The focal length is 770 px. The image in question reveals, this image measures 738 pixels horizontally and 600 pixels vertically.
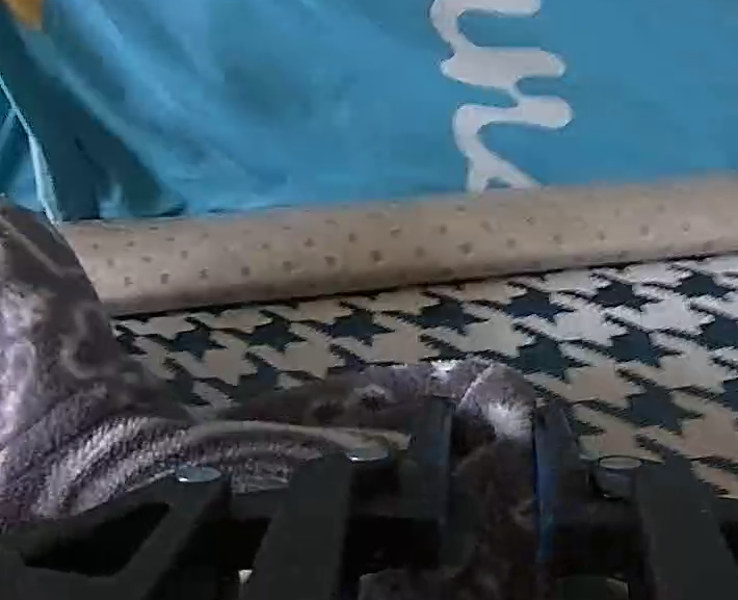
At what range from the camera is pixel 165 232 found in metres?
0.235

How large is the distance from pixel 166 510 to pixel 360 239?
0.146 meters

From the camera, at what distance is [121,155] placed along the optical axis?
0.787ft

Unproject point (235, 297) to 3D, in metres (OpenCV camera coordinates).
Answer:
(-0.039, 0.000, 0.225)

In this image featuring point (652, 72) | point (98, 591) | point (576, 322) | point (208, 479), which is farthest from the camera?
point (652, 72)

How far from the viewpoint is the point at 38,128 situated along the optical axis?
0.758 feet

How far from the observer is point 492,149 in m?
0.234

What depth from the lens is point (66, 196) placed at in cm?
24.2

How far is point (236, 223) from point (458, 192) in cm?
6.9

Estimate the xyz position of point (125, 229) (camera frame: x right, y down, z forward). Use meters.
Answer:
(-0.078, -0.021, 0.239)

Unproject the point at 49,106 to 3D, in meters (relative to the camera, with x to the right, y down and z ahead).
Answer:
(-0.105, -0.060, 0.231)

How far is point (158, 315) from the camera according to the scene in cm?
23.0

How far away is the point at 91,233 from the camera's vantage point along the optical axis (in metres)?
0.240

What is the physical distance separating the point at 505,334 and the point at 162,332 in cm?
9.9

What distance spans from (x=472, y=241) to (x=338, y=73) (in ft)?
0.216

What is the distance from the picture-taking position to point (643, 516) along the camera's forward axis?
0.080 meters

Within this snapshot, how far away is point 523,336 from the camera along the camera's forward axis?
19.5 centimetres

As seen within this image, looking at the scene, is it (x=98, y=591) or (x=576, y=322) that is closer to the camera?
(x=98, y=591)

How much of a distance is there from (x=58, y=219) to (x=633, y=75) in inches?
7.57

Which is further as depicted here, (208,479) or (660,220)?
(660,220)

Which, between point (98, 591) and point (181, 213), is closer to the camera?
point (98, 591)

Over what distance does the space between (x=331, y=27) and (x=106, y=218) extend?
0.096 metres

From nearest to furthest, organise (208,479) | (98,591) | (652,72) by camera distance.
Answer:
(98,591) < (208,479) < (652,72)
